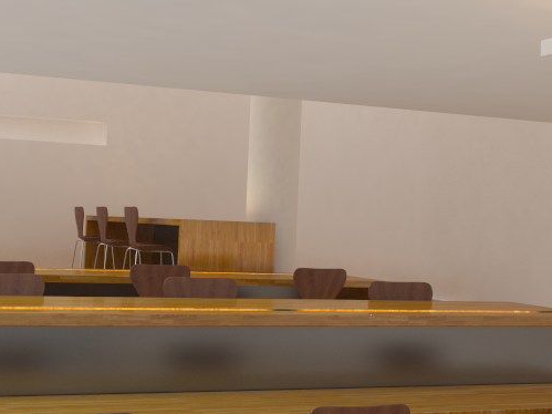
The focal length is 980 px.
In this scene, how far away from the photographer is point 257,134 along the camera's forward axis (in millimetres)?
8039

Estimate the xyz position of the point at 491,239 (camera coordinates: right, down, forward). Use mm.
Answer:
(1727, 262, 7967)

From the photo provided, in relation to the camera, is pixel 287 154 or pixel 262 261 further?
pixel 287 154

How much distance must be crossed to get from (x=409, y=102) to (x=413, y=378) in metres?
2.52

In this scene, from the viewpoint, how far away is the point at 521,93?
6.02ft

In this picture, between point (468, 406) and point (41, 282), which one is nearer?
point (468, 406)

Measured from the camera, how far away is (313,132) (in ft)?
36.3

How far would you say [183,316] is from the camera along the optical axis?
3.89 meters

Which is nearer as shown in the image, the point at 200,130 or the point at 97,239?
the point at 97,239

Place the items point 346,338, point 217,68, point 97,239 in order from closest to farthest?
point 217,68, point 346,338, point 97,239

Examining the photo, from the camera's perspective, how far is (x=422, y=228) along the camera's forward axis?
29.3ft

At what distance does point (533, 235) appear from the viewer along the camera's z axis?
7493 mm

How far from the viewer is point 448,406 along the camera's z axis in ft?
12.7

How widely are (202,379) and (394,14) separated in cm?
292

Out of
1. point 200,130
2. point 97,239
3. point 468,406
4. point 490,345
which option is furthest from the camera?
point 200,130

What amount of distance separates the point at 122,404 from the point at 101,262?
6684mm

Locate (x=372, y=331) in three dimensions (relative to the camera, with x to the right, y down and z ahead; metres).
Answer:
(0.41, 0.54, 4.25)

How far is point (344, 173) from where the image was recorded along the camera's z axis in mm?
10336

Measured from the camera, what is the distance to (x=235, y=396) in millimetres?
3847

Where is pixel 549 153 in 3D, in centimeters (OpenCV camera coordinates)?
(202, -40, 737)

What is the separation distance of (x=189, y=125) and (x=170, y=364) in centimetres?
737

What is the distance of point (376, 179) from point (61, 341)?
632cm

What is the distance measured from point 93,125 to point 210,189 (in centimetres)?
151
